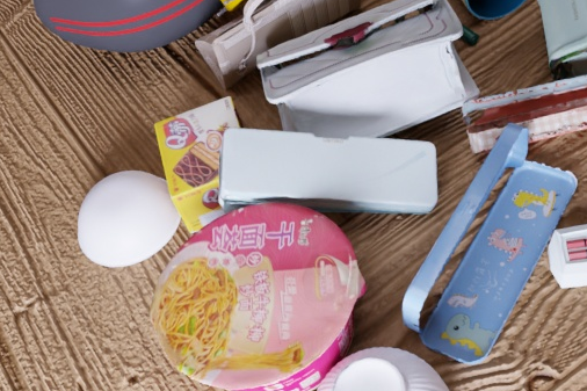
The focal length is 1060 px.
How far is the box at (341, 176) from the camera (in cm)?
96.6
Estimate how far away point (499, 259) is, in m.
0.868
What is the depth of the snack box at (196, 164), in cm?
104.1
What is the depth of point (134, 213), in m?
1.028
